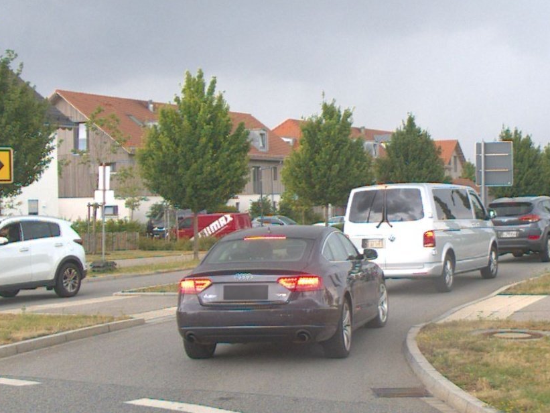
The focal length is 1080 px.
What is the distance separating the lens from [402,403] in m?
8.91

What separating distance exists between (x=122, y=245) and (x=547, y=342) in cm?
4493

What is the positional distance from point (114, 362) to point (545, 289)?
907cm

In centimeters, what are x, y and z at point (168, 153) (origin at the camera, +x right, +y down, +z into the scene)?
(-396, -186, 4060)

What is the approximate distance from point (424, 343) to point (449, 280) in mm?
7995

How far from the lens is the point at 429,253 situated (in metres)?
19.1

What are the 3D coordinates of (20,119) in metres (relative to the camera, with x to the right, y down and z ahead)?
(-7.23, -2.37, 31.13)

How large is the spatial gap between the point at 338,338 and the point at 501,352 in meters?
1.70

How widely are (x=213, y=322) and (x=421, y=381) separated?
2.28 metres

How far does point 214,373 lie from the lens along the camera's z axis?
10.8 metres

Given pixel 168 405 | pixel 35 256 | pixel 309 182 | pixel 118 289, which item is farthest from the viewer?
pixel 309 182

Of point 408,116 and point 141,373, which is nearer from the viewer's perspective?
point 141,373

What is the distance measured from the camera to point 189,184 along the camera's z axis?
4045cm

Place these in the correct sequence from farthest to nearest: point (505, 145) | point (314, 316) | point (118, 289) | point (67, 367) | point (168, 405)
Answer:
1. point (505, 145)
2. point (118, 289)
3. point (67, 367)
4. point (314, 316)
5. point (168, 405)

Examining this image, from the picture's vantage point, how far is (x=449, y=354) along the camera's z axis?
35.2 ft

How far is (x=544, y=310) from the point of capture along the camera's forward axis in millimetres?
15228

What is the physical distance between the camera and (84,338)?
14.4 meters

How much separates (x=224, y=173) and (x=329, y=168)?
1182 centimetres

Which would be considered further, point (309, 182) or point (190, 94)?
point (309, 182)

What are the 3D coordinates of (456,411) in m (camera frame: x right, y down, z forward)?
(1.44, 1.55, 8.52)

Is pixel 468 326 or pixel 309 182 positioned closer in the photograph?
pixel 468 326

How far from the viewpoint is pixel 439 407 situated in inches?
339

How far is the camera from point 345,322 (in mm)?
11722
